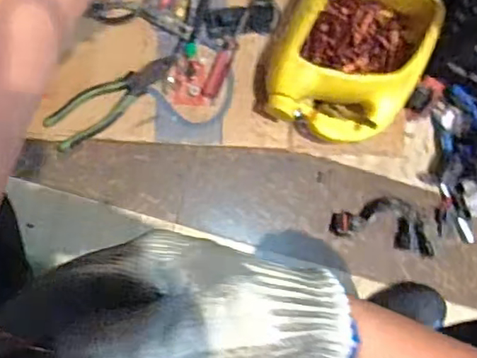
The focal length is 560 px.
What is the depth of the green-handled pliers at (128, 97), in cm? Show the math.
Edge pixels: (50, 126), (174, 54)
True size across the view ~ 19.6 cm
Size in the image = sqrt((174 - 50)**2 + (126 - 54)**2) = 143 px
Distance = focal length * true size / size in the image = 560 * 19.6 / 143 = 76.8 cm
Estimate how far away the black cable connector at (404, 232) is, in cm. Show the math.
Edge pixels: (329, 219), (434, 244)
True size across the view ~ 15.2 cm
Size in the image = sqrt((434 - 329)**2 + (244 - 219)**2) = 108 px
Distance = focal length * true size / size in the image = 560 * 15.2 / 108 = 78.8 cm
